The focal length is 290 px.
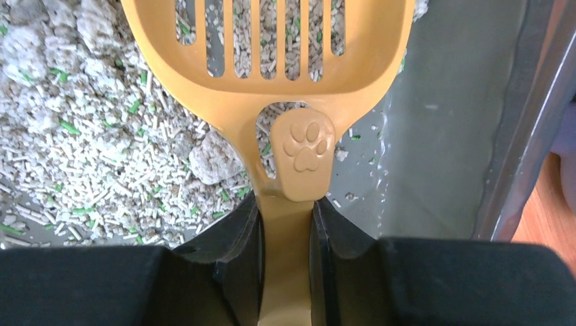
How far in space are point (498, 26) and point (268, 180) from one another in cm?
10.1

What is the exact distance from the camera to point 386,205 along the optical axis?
7.51 inches

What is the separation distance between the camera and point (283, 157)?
0.330 ft

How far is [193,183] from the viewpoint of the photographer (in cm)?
15.3

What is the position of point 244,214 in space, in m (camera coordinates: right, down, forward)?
(-0.015, 0.019, 0.107)

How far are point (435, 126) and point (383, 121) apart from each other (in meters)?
0.030

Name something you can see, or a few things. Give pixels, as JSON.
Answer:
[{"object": "yellow slotted scoop", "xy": [271, 62]}]

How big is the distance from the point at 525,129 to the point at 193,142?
5.26 inches

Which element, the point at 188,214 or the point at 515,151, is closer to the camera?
the point at 515,151

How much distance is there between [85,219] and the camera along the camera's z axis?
0.150 metres

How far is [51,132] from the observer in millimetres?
128

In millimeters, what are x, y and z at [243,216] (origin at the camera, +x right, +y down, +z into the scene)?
(-15, 20, 103)

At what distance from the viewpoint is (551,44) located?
87 mm

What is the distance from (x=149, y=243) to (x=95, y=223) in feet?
0.096

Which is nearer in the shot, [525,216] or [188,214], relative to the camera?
[188,214]

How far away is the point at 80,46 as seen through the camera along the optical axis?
0.117 meters

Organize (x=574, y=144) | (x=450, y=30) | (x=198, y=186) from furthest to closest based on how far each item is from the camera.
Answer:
1. (x=574, y=144)
2. (x=198, y=186)
3. (x=450, y=30)

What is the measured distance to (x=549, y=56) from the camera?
8.8 centimetres
